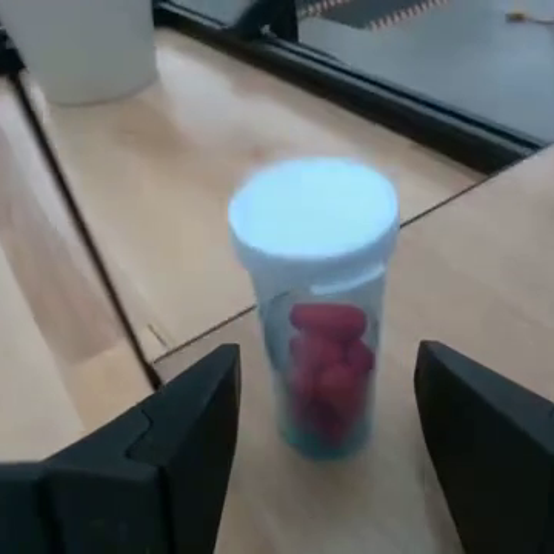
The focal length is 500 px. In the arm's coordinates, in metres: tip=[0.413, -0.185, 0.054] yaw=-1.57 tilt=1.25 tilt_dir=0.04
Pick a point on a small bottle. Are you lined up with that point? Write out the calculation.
Small bottle: at (313, 308)
Where the gripper would land if lowered straight down: (333, 365)
Error right in the image ≈ -0.001 m
Error up in the image ≈ -0.015 m (measured in the arm's xy plane; from this camera angle, the point appears above the landing spot)
Image right, in the arm's axes = (cos(yaw), sin(yaw)) = (cos(-1.57), sin(-1.57)) = (0.001, -1.000)
Image up, in the arm's axes = (-sin(yaw), cos(yaw)) = (1.000, 0.001)
Move = error right × image right + error up × image up = -0.001 × (0.001, -1.000) + (-0.015) × (1.000, 0.001) = (-0.015, 0.001) m
Goal = tip + move = (0.413, -0.185) + (-0.015, 0.001) = (0.398, -0.184) m
Length of the move = √((-0.015)² + 0.001²) = 0.015 m
Lined up (within 0.02 m)? 0.015 < 0.02, so yes
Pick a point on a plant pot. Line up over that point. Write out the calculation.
Plant pot: at (77, 45)
Where the gripper would land if lowered straight down: (333, 365)
Error right in the image ≈ -0.158 m
Error up in the image ≈ 0.309 m
Image right, in the arm's axes = (cos(yaw), sin(yaw)) = (cos(-1.57), sin(-1.57)) = (0.001, -1.000)
Image up, in the arm's axes = (-sin(yaw), cos(yaw)) = (1.000, 0.001)
Move = error right × image right + error up × image up = -0.158 × (0.001, -1.000) + 0.309 × (1.000, 0.001) = (0.309, 0.158) m
Goal = tip + move = (0.413, -0.185) + (0.309, 0.158) = (0.722, -0.027) m
Length of the move = √(0.309² + 0.158²) = 0.347 m
Lined up to begin with (within 0.02 m)? 0.347 ≥ 0.02, so no
